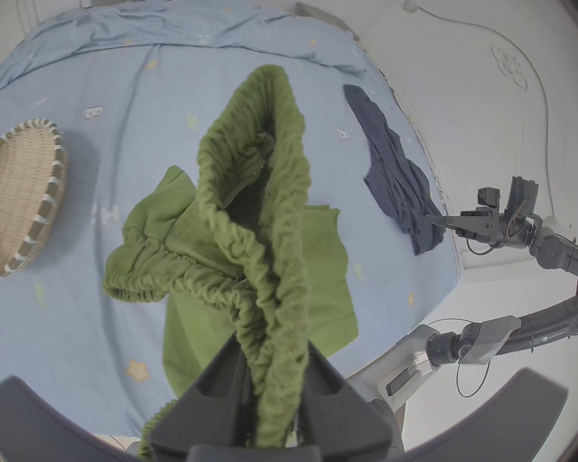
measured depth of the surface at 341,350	12.9 inches
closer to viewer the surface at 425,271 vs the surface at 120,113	the surface at 120,113
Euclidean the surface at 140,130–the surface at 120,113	2.8 inches
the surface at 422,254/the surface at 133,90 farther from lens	the surface at 422,254
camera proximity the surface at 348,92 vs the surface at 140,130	the surface at 140,130
